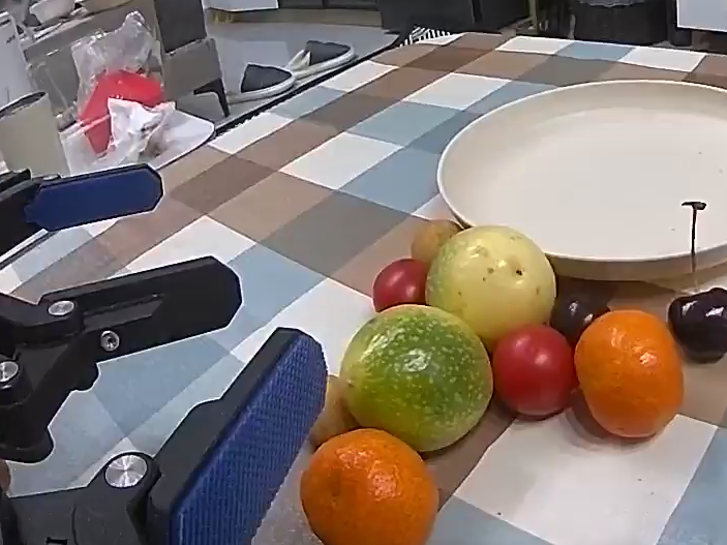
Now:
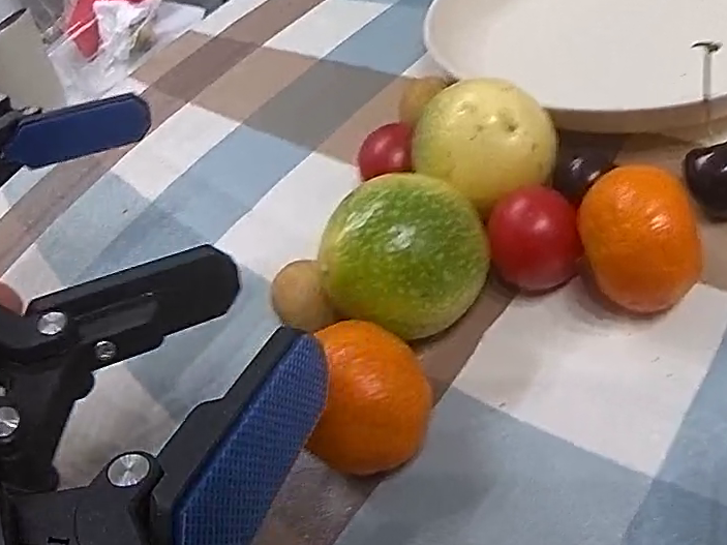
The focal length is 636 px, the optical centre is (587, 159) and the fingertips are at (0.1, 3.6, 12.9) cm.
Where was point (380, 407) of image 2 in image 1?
[393, 505]
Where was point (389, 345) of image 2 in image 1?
[404, 452]
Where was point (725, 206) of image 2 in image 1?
[705, 348]
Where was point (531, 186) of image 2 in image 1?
[533, 325]
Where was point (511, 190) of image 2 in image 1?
[515, 328]
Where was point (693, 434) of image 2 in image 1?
[672, 544]
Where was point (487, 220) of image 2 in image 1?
[492, 353]
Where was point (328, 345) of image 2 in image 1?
[348, 448]
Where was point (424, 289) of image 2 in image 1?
[436, 407]
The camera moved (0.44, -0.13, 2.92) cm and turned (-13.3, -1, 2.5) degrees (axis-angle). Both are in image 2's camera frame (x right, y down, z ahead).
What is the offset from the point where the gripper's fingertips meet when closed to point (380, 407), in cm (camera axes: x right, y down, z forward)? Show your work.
Match in image 1: (393, 505)
Lens distortion: too large to triangulate
Estimated depth ≈ 15.4 cm
Right of the camera ≈ -5.5 cm
Down from the camera ≈ 6.6 cm
Offset = (right, down, depth) - fingertips = (-5.5, 6.6, 15.4) - (0.1, 3.6, 12.9) = (-5.6, 3.0, 2.5) cm
Would closing now pinch that exact spot? no
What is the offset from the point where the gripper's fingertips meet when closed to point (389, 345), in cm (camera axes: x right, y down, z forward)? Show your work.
Match in image 1: (404, 452)
Lens distortion: too large to triangulate
Estimated depth ≈ 16.6 cm
Right of the camera ≈ -5.5 cm
Down from the camera ≈ 5.2 cm
Offset = (right, down, depth) - fingertips = (-5.5, 5.2, 16.6) - (0.1, 3.6, 12.9) = (-5.6, 1.6, 3.7) cm
Would closing now pinch that exact spot? no
